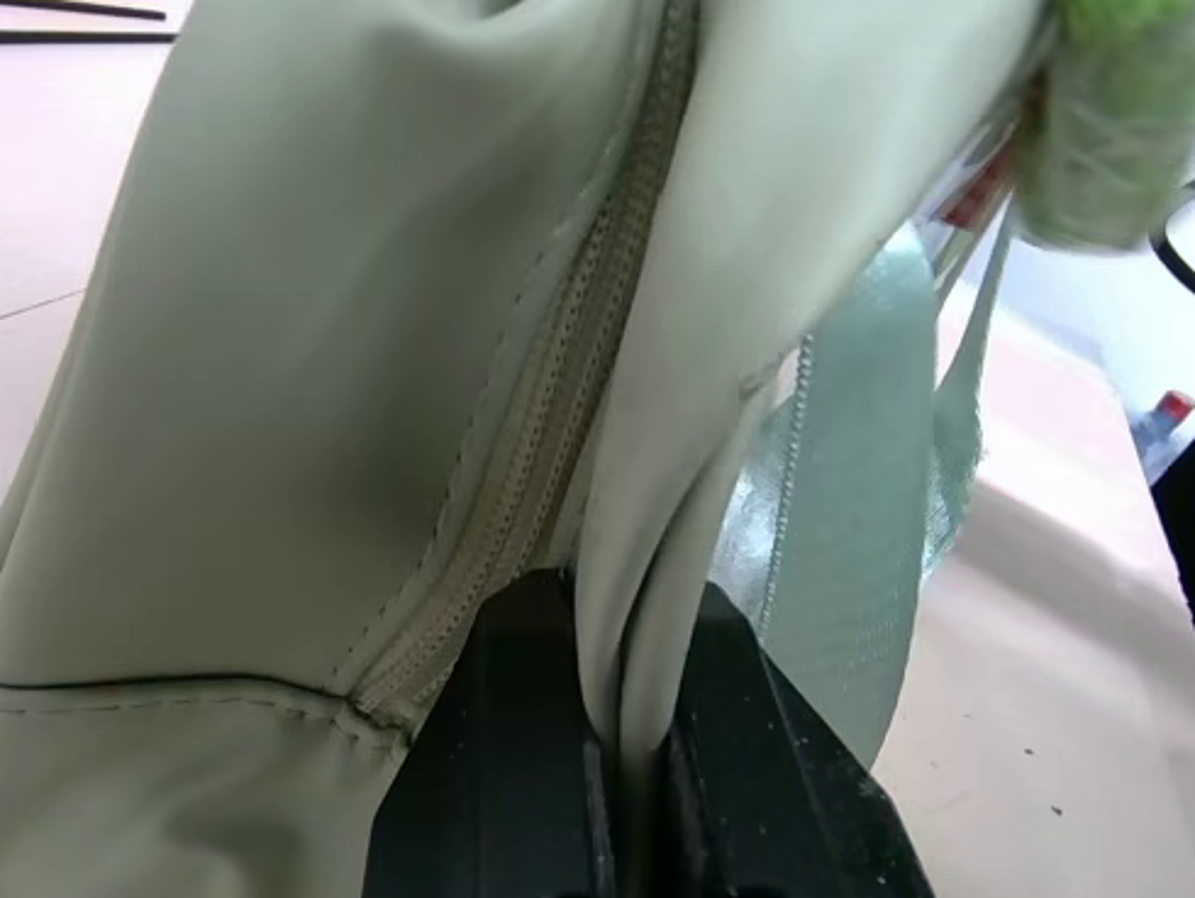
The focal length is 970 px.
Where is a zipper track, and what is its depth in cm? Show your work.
Position in the image: (508, 533)
Edge pixels: (409, 723), (692, 74)
Size in the image = sqrt((692 - 409)^2 + (723 - 74)^2) = 708 px
True size: about 6.6 cm
Depth = focal length * true size / size in the image = 970 * 6.6 / 708 = 9.0 cm
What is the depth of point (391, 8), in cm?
6.7
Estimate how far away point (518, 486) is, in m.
0.088
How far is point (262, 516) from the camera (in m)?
0.090
